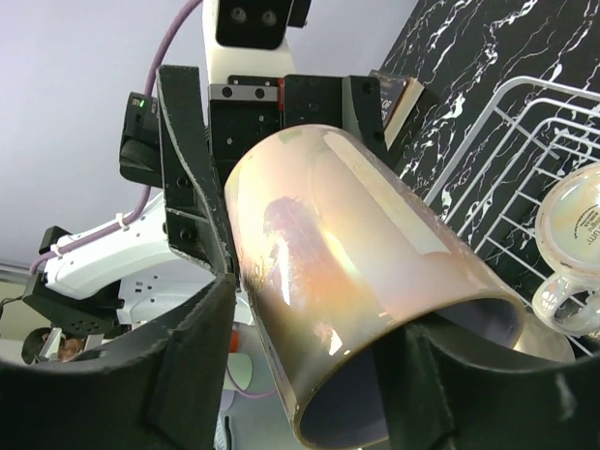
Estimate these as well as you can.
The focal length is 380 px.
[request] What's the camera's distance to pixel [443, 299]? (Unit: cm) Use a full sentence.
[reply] From where the picture was taken, pixel [443, 299] is about 9.9 cm away.
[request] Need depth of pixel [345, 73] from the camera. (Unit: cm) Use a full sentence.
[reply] In this image, the depth of pixel [345, 73] is roughly 75.4 cm.
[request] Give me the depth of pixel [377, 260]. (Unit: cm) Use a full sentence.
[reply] Looking through the camera, pixel [377, 260] is about 11.0 cm away.
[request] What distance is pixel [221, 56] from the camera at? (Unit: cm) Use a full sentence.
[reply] From the lens, pixel [221, 56] is about 22.6 cm away.
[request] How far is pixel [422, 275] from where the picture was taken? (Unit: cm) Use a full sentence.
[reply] Pixel [422, 275] appears at a camera distance of 10.5 cm.
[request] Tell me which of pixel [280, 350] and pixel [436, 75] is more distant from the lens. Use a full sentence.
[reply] Between pixel [280, 350] and pixel [436, 75], the more distant from the lens is pixel [436, 75].
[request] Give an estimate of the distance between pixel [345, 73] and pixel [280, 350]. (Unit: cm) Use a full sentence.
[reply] Pixel [280, 350] lies at a distance from pixel [345, 73] of about 72.8 cm.
